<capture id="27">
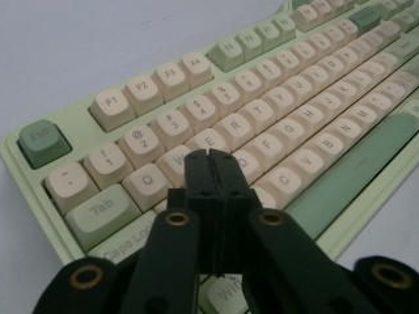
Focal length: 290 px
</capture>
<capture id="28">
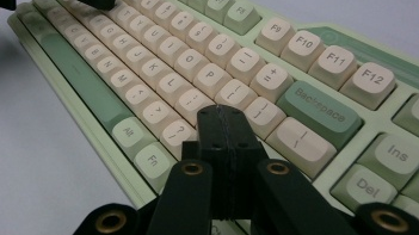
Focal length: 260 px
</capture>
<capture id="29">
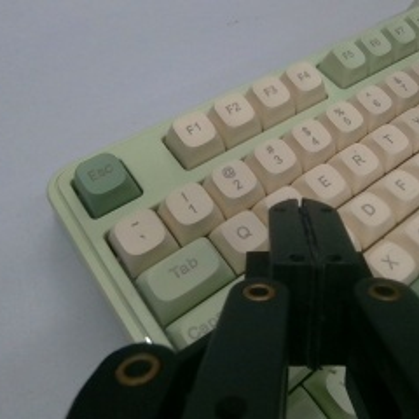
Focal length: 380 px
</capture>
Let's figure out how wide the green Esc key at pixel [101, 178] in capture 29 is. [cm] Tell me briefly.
I'd put it at 2.0 centimetres.

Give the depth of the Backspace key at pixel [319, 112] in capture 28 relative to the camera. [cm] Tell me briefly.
Estimated at 12.2 centimetres.

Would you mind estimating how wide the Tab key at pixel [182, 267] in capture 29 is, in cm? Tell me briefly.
My estimate is 1.7 centimetres.

